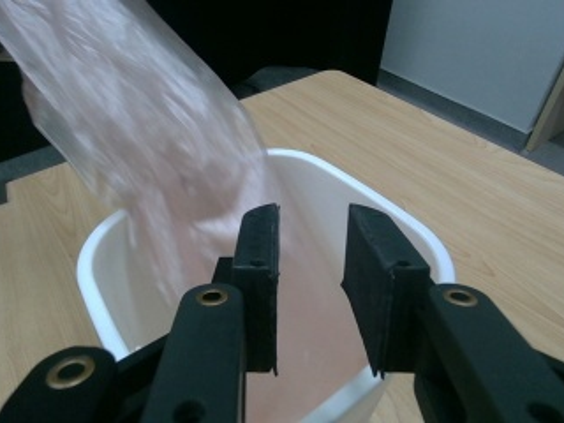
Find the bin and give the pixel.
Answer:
(420, 240)

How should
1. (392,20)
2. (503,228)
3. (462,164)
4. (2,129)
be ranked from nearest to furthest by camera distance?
(503,228) → (462,164) → (2,129) → (392,20)

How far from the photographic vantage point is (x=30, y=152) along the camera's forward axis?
4.598 feet

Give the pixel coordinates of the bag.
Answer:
[163, 140]

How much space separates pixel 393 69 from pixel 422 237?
175.1 cm

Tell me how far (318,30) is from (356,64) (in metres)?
0.220

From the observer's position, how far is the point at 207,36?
130.7 cm

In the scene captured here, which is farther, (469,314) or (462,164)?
(462,164)

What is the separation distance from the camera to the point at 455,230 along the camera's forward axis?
0.374 metres

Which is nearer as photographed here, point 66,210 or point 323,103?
point 66,210

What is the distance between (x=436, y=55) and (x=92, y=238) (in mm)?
1682

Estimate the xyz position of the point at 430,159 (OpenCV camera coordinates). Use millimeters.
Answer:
(178, -62, 459)

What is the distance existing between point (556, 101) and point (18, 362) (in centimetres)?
163.5

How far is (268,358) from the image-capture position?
71 mm

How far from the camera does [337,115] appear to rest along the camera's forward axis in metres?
0.540

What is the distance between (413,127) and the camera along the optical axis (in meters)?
0.513

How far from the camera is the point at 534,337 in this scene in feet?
0.954

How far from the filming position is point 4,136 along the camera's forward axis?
4.242 feet

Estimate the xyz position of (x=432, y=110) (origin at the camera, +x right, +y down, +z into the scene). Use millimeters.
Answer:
(621, -418, 1577)
